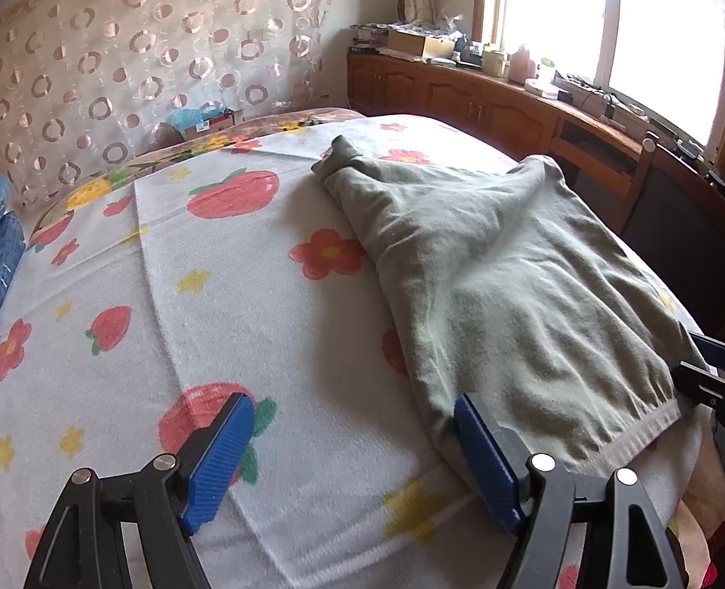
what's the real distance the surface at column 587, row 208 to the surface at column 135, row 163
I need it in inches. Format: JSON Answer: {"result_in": 53.9}
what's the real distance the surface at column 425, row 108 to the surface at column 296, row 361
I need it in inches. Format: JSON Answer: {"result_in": 68.7}
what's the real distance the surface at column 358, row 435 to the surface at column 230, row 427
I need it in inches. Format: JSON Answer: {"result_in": 2.0}
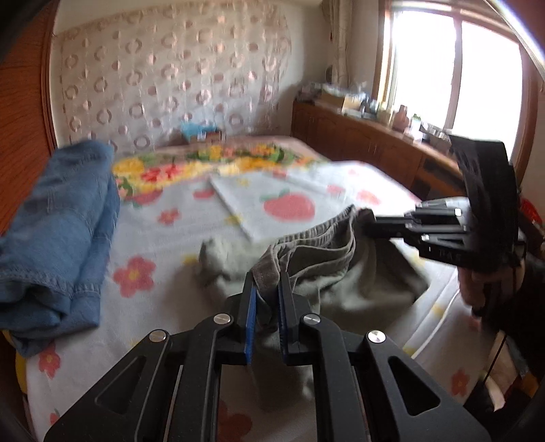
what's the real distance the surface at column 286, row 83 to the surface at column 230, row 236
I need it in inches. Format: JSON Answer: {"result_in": 86.5}
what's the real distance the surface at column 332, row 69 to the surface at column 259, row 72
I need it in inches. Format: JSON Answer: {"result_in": 29.4}
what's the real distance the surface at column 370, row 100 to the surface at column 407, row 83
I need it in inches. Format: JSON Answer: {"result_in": 17.1}
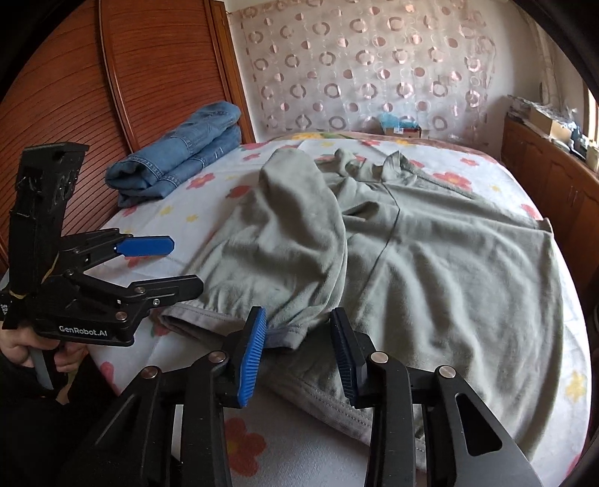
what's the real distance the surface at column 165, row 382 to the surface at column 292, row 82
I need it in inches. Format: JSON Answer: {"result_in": 96.2}
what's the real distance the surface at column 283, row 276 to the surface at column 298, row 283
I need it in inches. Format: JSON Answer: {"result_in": 0.6}
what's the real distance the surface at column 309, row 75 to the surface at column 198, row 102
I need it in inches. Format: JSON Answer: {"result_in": 52.2}
